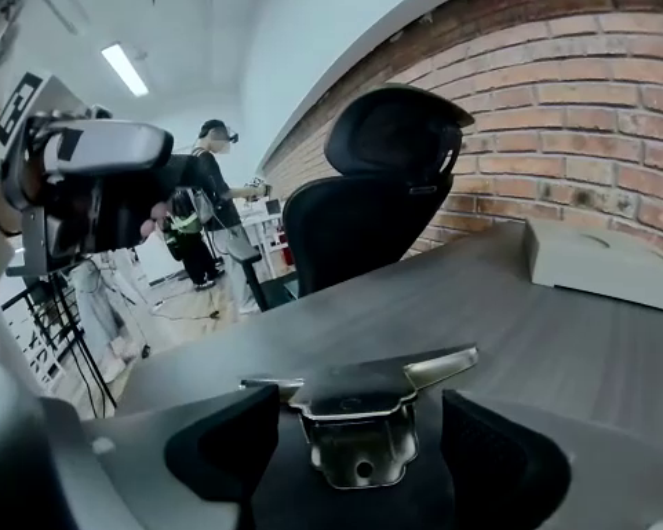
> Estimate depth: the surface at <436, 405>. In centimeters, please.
9.5 cm.
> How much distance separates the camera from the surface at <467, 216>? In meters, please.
0.569 m.
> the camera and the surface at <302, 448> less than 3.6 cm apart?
No.
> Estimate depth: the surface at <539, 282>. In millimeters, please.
171 mm.
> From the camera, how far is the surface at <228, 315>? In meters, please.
1.828 m.
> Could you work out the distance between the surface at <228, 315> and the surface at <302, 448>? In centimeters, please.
201.4 cm.
